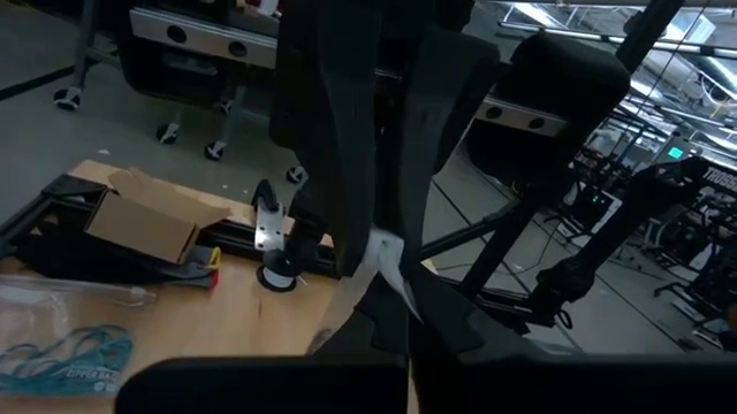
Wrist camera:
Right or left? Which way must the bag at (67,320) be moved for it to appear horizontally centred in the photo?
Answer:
right
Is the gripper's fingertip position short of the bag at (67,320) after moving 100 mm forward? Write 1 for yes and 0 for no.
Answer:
1
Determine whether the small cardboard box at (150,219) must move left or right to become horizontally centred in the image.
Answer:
right
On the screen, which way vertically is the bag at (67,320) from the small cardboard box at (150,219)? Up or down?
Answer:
down
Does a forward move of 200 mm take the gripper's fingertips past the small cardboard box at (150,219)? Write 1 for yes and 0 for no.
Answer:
0
